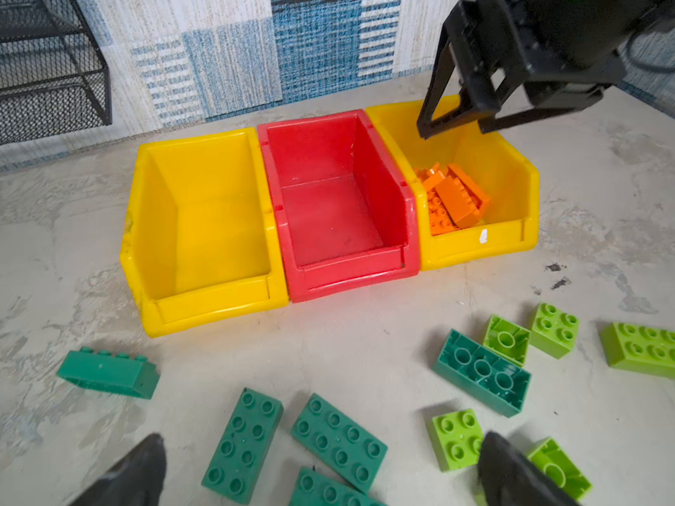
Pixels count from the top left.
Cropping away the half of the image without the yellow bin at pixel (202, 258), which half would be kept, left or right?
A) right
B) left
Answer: B)
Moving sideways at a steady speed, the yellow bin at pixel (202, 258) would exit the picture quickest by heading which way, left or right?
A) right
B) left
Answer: B)
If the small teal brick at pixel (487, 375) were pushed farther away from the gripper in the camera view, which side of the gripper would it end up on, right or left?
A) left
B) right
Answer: B)
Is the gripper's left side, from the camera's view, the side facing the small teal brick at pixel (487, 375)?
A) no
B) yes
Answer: A)
